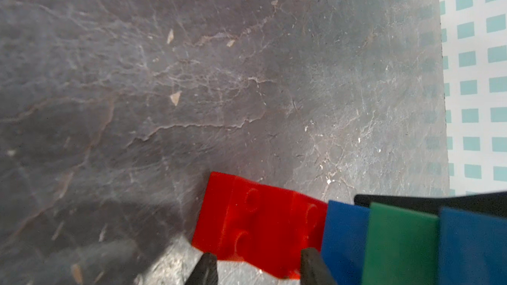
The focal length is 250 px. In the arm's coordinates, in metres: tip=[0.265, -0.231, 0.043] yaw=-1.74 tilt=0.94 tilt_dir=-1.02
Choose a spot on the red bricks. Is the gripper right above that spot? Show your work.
Red bricks: pixel (256, 220)
Going straight down, the gripper lands at: (232, 256)
Error right in the image: about 0.011 m
Error up in the image: about 0.012 m
Image right, in the arm's axes = (cos(yaw), sin(yaw)) = (cos(-1.74), sin(-1.74)) = (-0.168, -0.986)
Image up, in the arm's axes = (-sin(yaw), cos(yaw)) = (0.986, -0.168)
Move = error right * image right + error up * image up = 0.011 * (-0.168, -0.986) + 0.012 * (0.986, -0.168) = (0.010, -0.013) m
Target = tip + move = (0.265, -0.231) + (0.010, -0.013) = (0.275, -0.244) m
Distance to move = sqrt(0.010^2 + (-0.013)^2) = 0.016 m
Lined up (within 0.02 m)? 0.016 < 0.02, so yes
